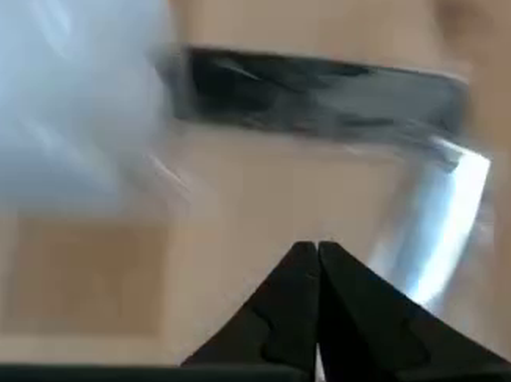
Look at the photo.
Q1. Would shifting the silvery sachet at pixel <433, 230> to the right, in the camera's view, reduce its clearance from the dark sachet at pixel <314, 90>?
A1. no

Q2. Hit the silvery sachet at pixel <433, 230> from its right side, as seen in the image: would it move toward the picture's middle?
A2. yes

